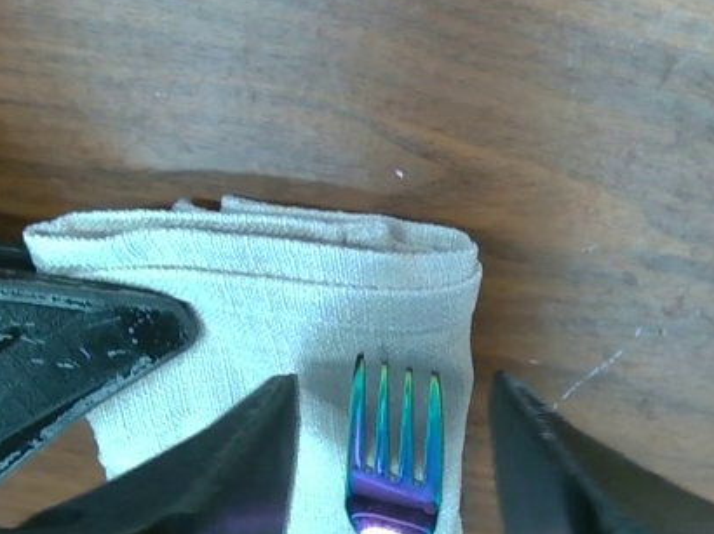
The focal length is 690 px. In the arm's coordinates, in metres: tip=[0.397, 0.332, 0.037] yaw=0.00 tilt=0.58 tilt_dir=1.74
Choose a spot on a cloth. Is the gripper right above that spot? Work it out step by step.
Cloth: pixel (293, 289)
Going straight down, the gripper lands at: (394, 384)
Offset right in the image: about -0.022 m
Offset up in the image: about 0.022 m
Image right, in the arm's axes = (cos(yaw), sin(yaw)) = (cos(0.00), sin(0.00)) = (1.000, 0.000)
Image up, in the arm's axes = (-sin(yaw), cos(yaw)) = (0.000, 1.000)
Move = offset right * image right + offset up * image up = -0.022 * (1.000, 0.000) + 0.022 * (0.000, 1.000) = (-0.022, 0.022) m
Goal = tip + move = (0.397, 0.332) + (-0.022, 0.022) = (0.375, 0.354) m
Length of the move = sqrt((-0.022)^2 + 0.022^2) = 0.031 m
Lined up (within 0.02 m)? 0.031 >= 0.02, so no
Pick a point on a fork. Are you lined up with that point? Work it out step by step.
Fork: pixel (390, 498)
Going straight down, the gripper lands at: (394, 384)
Offset right in the image: about 0.000 m
Offset up in the image: about -0.026 m
Image right, in the arm's axes = (cos(yaw), sin(yaw)) = (cos(0.00), sin(0.00)) = (1.000, 0.000)
Image up, in the arm's axes = (-sin(yaw), cos(yaw)) = (0.000, 1.000)
Move = offset right * image right + offset up * image up = 0.000 * (1.000, 0.000) + (-0.026) * (0.000, 1.000) = (0.000, -0.026) m
Goal = tip + move = (0.397, 0.332) + (0.000, -0.026) = (0.397, 0.306) m
Length of the move = sqrt(0.000^2 + (-0.026)^2) = 0.026 m
Lined up (within 0.02 m)? 0.026 >= 0.02, so no
